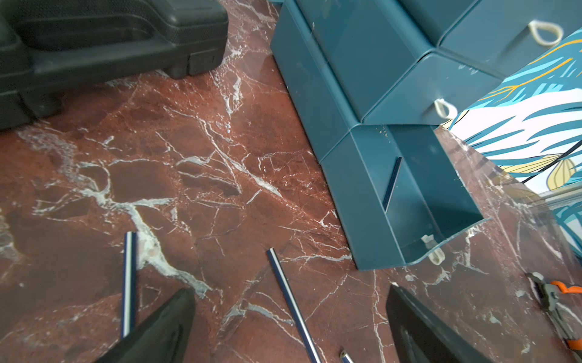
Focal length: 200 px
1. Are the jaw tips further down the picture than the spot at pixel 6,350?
No.
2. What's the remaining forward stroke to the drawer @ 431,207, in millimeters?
Around 200 mm forward.
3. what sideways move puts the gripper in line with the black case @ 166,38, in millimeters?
About 111 mm left.
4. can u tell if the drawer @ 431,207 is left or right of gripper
Right, judging by the image.
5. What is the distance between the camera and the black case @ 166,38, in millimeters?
Close to 182 mm.
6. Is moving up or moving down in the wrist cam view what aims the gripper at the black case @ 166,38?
Up.
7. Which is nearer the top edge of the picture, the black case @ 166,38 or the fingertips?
The black case @ 166,38 is closer to the top edge than the fingertips.
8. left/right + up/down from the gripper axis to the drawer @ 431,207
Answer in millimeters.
Go 217 mm right and 89 mm down.
